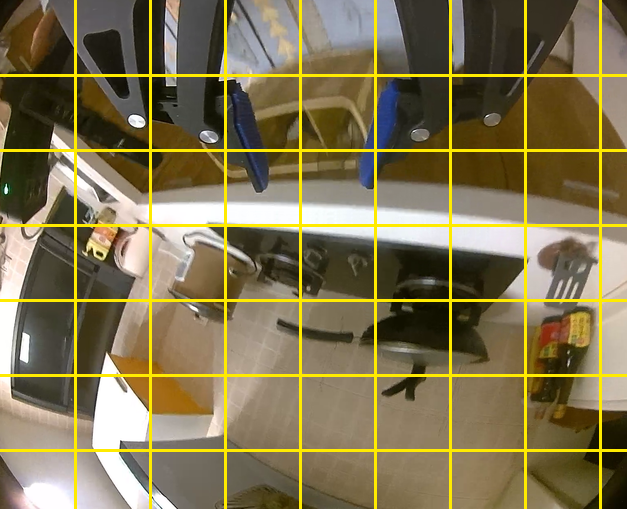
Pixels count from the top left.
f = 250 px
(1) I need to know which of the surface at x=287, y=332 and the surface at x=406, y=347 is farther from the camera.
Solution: My answer is the surface at x=287, y=332.
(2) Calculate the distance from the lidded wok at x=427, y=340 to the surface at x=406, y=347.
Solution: 41 mm
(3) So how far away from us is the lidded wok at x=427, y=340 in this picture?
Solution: 402 mm, roughly.
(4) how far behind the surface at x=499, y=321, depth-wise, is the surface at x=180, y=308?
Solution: Around 651 mm deeper.
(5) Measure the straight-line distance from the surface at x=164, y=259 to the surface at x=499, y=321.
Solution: Best guess: 1532 mm.
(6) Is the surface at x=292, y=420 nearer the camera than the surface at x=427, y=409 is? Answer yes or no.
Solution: No.
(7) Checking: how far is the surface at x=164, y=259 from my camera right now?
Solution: Roughly 1205 mm from the viewpoint.
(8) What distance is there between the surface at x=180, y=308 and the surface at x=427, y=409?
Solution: 1299 mm or so.
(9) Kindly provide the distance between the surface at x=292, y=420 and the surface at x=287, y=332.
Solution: About 507 mm, straight-line.
